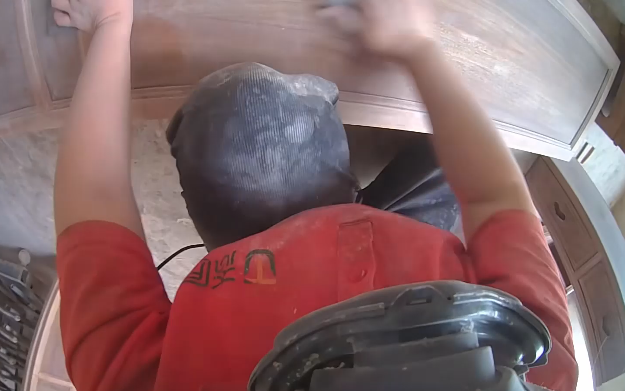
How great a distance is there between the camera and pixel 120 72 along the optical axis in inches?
7.95

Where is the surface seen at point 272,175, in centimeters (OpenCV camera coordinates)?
(-3.1, -1.5, 20.4)

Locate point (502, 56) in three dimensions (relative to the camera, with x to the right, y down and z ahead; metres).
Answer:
(0.307, -0.218, 0.303)

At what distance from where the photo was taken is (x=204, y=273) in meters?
0.19

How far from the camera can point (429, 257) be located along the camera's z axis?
0.18 meters

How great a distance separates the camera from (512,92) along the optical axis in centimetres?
35.4

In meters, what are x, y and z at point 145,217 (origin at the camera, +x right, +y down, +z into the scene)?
(-0.534, 0.076, 0.736)

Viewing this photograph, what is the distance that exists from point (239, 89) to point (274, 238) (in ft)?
0.38

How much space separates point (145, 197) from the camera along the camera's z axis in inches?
26.36

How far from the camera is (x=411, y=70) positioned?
0.916ft

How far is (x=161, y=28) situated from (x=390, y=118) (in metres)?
0.34

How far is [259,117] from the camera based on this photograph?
0.18 m

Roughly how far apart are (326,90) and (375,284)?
0.595 ft

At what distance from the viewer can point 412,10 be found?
0.784ft

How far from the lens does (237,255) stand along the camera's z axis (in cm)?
19.3
